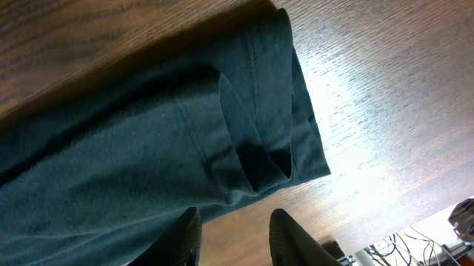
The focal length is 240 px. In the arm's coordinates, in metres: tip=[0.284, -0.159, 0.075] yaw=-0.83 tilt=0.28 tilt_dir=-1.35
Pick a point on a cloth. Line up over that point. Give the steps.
Cloth: at (195, 137)
Spot straight below the gripper: (208, 127)
Gap right in the picture ≈ -0.008 m
Gap up in the picture ≈ -0.006 m
Picture right, in the arm's axes = (cos(yaw), sin(yaw)) = (cos(-0.83), sin(-0.83)) = (0.675, -0.738)
Picture up, in the arm's axes = (-sin(yaw), cos(yaw)) = (0.738, 0.675)
Move = gap right × picture right + gap up × picture up = -0.008 × (0.675, -0.738) + (-0.006) × (0.738, 0.675) = (-0.010, 0.002) m
New position = tip + move = (0.284, -0.159) + (-0.010, 0.002) = (0.274, -0.157) m
Distance to move = √((-0.010)² + 0.002²) = 0.010 m
Lined up before the move (within 0.02 m)? 0.010 < 0.02, so yes
